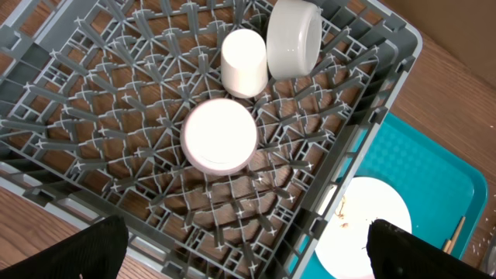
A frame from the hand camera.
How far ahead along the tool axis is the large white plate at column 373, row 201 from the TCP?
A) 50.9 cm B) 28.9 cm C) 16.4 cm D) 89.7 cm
B) 28.9 cm
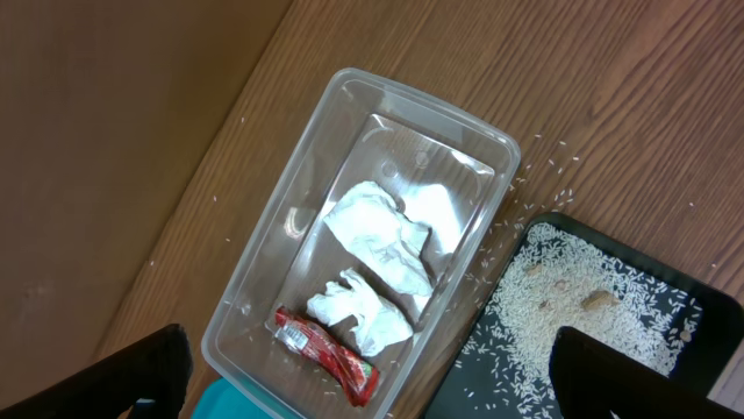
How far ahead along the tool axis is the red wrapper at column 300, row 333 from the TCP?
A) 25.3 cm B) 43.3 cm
A) 25.3 cm
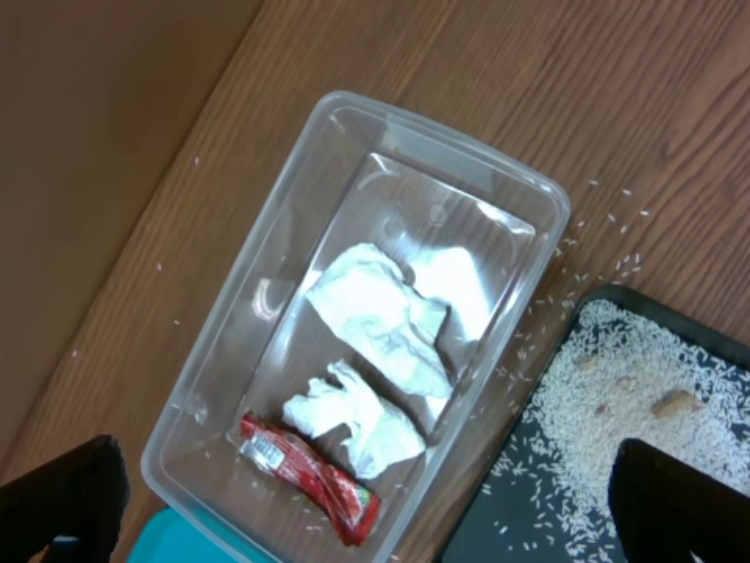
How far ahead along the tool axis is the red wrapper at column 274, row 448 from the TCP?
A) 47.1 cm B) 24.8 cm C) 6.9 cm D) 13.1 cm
B) 24.8 cm
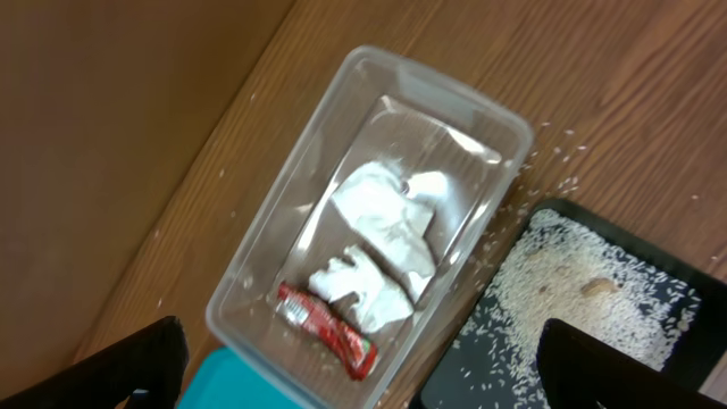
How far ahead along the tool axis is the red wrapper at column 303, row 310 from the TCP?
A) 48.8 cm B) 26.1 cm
B) 26.1 cm
